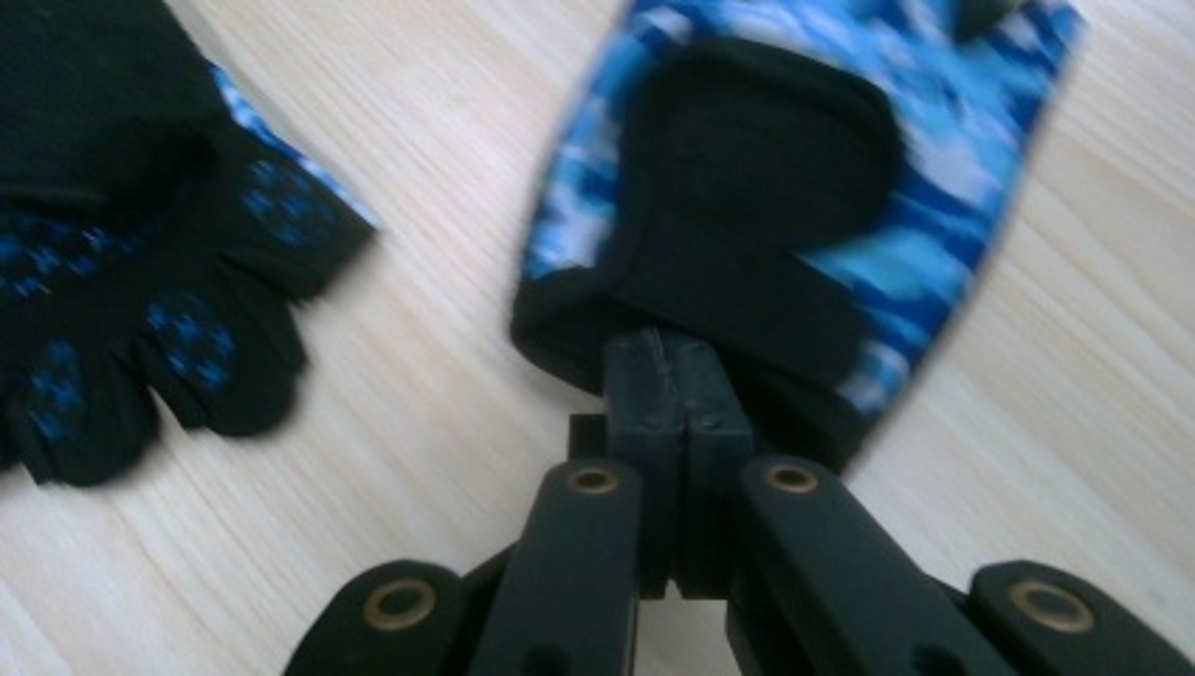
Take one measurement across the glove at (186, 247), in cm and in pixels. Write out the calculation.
Actual span ≈ 7.9 cm
Edge pixels: (186, 38), (186, 426)
Span in pixels = 426 - 38 = 388 px
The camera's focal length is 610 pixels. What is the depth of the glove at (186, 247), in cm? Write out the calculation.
Distance from the camera = focal length × actual span / span in pixels = 610 × 7.9 / 388 = 12.4 cm
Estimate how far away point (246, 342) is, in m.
0.11
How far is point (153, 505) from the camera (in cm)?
11.1
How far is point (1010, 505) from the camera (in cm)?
11.1
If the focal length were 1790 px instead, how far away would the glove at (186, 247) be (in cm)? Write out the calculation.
Distance from the camera = focal length × actual span / span in pixels = 1790 × 7.9 / 388 = 36.4 cm
